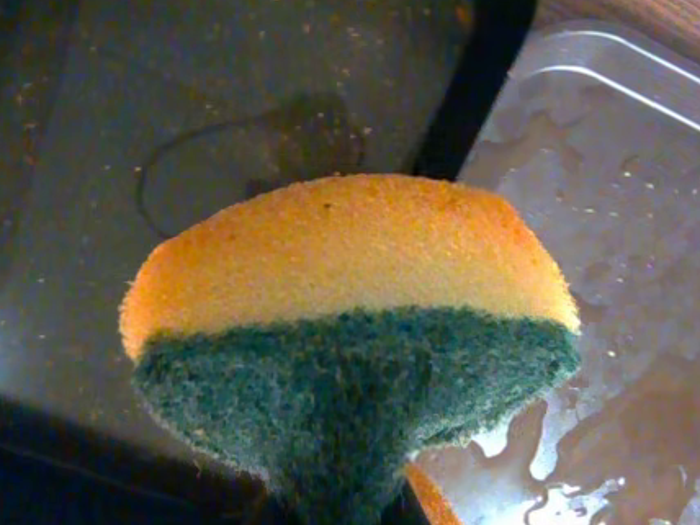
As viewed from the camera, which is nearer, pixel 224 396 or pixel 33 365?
pixel 224 396

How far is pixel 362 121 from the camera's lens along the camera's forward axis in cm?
20.9

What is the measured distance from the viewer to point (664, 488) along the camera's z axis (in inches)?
10.41

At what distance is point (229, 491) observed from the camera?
0.25 metres

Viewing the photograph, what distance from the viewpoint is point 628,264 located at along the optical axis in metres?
0.23

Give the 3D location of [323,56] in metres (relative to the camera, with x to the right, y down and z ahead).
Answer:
(-0.010, -0.078, 0.202)

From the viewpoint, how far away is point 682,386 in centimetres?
25.1

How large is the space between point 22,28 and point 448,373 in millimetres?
207

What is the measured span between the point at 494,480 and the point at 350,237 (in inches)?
8.87

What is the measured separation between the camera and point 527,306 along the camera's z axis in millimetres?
71

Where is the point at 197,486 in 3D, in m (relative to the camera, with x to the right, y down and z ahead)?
(-0.071, 0.104, 0.245)

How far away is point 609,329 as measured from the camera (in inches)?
9.47

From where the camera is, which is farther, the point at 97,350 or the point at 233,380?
the point at 97,350

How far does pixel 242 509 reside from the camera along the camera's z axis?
250 millimetres

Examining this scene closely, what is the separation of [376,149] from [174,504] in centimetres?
18.6

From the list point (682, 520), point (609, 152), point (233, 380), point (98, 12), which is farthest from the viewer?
point (682, 520)

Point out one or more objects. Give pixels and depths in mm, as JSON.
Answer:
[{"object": "orange-and-green sponge", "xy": [349, 329], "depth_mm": 65}]

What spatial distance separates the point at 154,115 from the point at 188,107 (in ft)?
0.04
